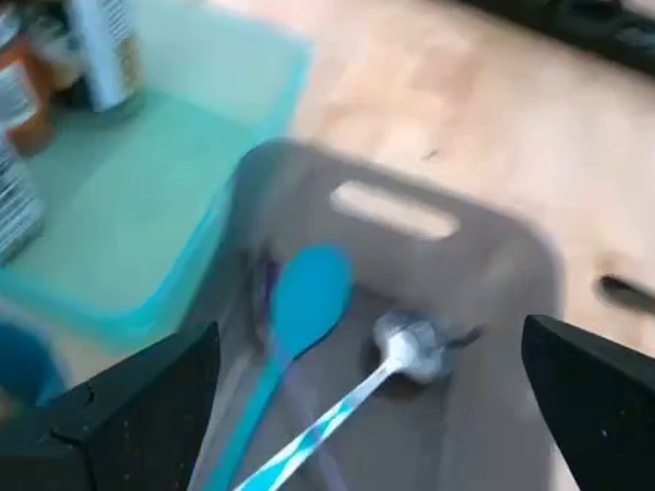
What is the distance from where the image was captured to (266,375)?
0.781 feet

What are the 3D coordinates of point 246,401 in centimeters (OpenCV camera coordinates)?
(-3.8, 7.3, 23.1)

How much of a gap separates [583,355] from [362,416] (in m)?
0.167

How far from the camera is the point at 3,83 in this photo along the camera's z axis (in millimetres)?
241

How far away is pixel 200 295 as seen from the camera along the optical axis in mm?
227

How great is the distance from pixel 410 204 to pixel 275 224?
65mm

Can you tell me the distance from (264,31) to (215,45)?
37mm

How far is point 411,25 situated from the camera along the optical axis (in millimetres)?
415

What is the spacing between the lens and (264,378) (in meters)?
0.237

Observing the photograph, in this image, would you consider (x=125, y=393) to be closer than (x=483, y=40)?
Yes

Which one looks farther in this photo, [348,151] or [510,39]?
[510,39]

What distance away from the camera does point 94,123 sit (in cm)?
29.7

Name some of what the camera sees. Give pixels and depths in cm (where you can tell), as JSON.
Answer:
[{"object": "striped-handled spoon", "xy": [333, 410]}, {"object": "blue spoon", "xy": [306, 296], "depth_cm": 25.0}]

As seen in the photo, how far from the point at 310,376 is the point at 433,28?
317 millimetres

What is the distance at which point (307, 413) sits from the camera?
23.4 cm

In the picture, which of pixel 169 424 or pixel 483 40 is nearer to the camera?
pixel 169 424

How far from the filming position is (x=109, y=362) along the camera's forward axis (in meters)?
0.229

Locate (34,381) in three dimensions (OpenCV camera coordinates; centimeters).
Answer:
(-10.2, 4.7, 17.1)
